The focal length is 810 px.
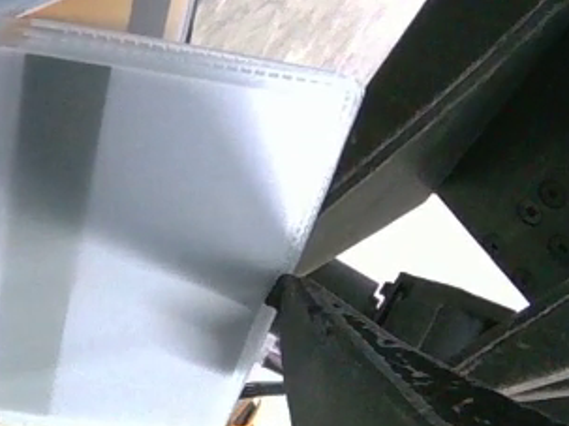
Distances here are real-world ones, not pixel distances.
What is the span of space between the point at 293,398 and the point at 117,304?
0.034 meters

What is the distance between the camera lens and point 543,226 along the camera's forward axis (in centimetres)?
18.2

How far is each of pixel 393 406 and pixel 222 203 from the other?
5.2 centimetres

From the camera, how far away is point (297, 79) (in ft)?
0.396

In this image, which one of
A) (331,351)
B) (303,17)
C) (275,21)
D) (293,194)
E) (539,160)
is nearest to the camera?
(331,351)

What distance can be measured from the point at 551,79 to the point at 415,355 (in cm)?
8.4

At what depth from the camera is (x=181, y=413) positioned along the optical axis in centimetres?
16.2

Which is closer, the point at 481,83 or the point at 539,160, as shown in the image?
the point at 481,83

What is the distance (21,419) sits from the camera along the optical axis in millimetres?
158

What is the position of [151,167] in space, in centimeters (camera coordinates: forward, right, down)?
(12.6, -2.1, -0.7)

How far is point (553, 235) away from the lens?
0.591ft

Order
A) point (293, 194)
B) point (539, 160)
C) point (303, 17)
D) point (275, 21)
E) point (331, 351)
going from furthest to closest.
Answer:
point (303, 17) > point (275, 21) > point (539, 160) > point (293, 194) > point (331, 351)

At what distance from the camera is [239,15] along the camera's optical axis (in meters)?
0.243

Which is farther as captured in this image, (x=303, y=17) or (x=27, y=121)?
(x=303, y=17)

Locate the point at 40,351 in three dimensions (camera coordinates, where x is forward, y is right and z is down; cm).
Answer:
(14.7, -4.6, 2.6)

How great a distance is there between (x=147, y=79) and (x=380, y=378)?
2.07 inches

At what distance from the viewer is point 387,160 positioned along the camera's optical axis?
15.3cm

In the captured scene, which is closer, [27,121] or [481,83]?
[27,121]

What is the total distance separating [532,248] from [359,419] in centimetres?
9.7

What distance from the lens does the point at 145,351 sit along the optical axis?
0.496ft

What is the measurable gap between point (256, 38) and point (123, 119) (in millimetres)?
158

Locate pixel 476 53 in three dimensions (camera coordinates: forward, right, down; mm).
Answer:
(148, 32, -28)

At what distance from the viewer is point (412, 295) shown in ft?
1.633
